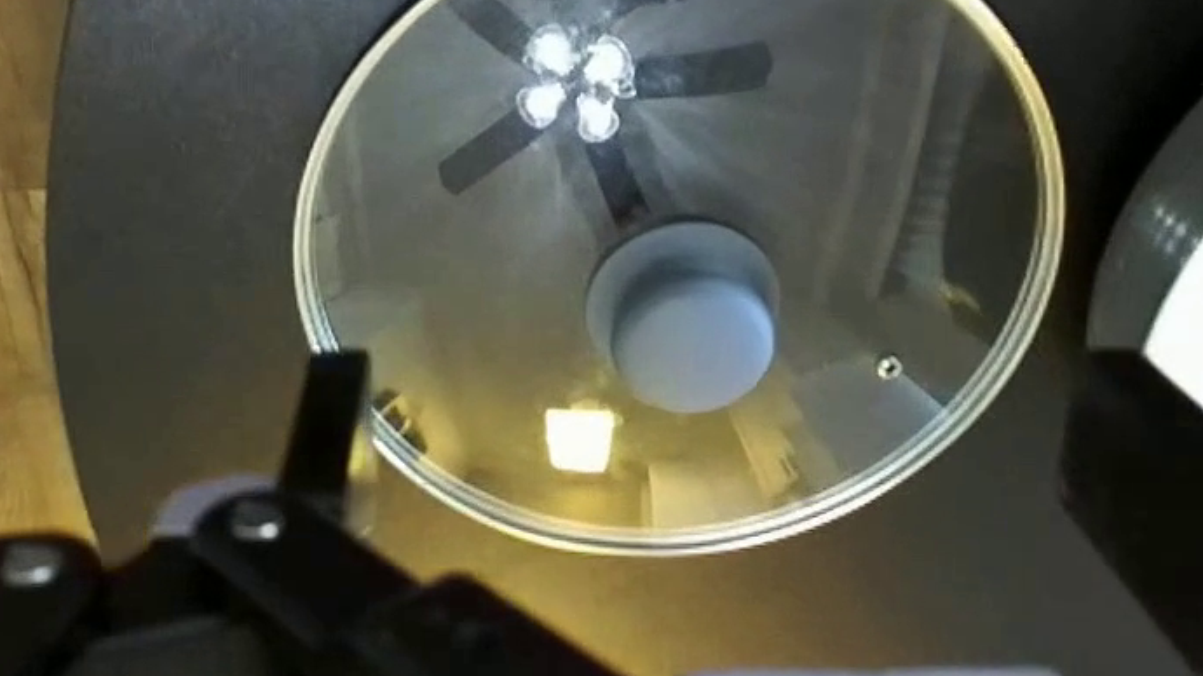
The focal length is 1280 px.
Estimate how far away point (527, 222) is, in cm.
44.3
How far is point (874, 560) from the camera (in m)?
0.521
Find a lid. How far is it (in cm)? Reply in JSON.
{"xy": [682, 197], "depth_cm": 43.6}
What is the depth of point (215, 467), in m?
0.503
